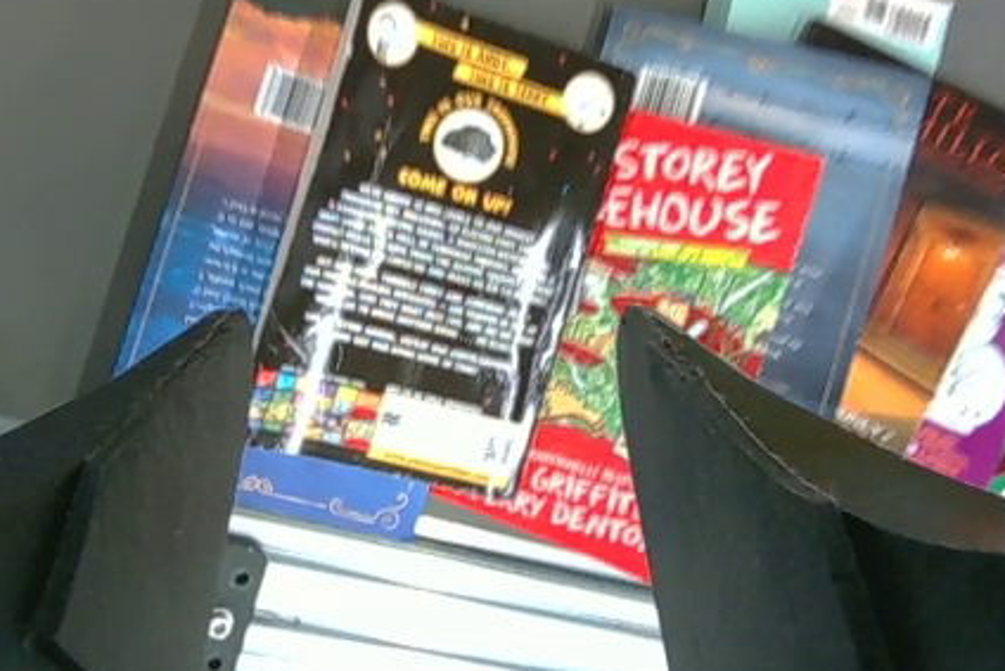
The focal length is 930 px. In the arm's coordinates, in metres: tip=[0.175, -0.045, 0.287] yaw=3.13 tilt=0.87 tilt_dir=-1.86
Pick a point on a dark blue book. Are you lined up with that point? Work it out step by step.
Dark blue book: pixel (837, 105)
Spot straight below the gripper: (255, 235)
Gap right in the image ≈ 0.256 m
Gap up in the image ≈ 0.055 m
Image right, in the arm's axes = (cos(yaw), sin(yaw)) = (cos(3.13), sin(3.13)) = (-1.000, 0.012)
Image up, in the arm's axes = (-sin(yaw), cos(yaw)) = (-0.012, -1.000)
Move = gap right × image right + gap up × image up = 0.256 × (-1.000, 0.012) + 0.055 × (-0.012, -1.000) = (-0.257, -0.052) m
New position = tip + move = (0.175, -0.045) + (-0.257, -0.052) = (-0.082, -0.097) m
Length of the move = √((-0.257)² + (-0.052)²) = 0.262 m
Lined up (within 0.02 m)? 0.262 ≥ 0.02, so no
